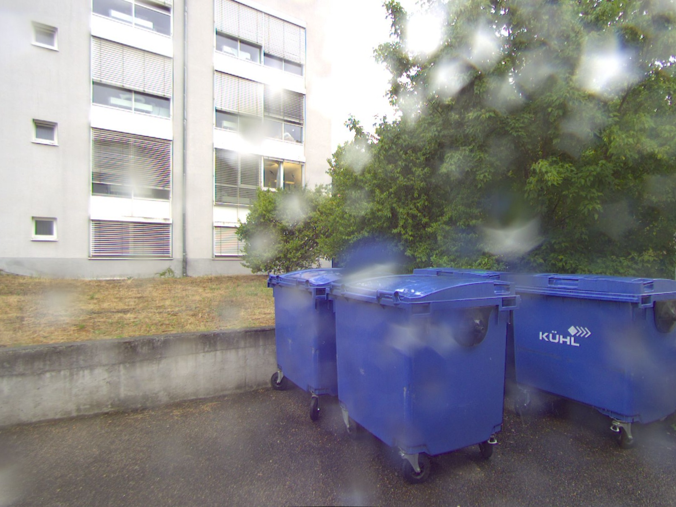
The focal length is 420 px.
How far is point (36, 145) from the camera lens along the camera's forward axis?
13.6 m

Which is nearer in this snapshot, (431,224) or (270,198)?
(431,224)

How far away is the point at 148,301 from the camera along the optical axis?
7.28 metres

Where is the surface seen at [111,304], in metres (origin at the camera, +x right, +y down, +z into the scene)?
(-3.70, 0.80, 6.78)

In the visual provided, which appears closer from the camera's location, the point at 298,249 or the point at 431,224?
the point at 431,224

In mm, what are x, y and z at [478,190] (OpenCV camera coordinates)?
(2886, -1238, 8538)

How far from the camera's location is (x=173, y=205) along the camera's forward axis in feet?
52.9

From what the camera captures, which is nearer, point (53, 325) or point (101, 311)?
point (53, 325)

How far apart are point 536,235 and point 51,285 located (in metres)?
10.7

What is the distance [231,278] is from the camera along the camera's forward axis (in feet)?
42.2

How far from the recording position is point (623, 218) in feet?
27.6

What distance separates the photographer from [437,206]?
8.72 metres

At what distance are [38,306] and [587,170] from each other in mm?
8731

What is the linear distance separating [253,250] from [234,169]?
18.0 feet

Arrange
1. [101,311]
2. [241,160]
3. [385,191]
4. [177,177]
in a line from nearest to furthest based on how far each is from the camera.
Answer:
[101,311] → [385,191] → [177,177] → [241,160]

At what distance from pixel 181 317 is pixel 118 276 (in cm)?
813

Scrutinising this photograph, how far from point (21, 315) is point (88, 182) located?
10.5 m

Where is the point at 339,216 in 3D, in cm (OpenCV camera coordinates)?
(5, -85, 1010)

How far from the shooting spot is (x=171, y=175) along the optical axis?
52.7 feet

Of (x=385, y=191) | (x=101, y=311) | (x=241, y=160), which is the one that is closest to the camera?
(x=101, y=311)

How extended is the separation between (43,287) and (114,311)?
483 centimetres

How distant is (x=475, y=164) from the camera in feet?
23.4

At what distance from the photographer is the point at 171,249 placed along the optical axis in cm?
1606
